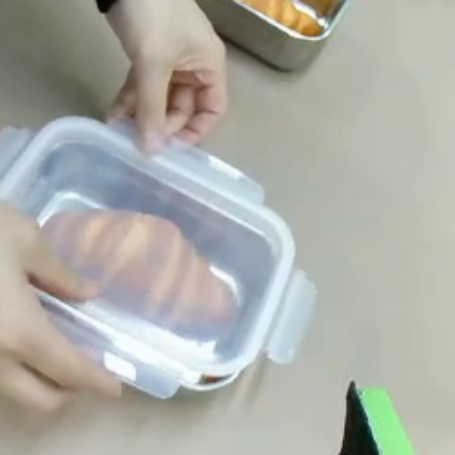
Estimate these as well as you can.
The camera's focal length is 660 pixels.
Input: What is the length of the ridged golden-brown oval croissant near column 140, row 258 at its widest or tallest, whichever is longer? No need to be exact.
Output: 0.12 m
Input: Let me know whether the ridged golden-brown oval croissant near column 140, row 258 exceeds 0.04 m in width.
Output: Yes
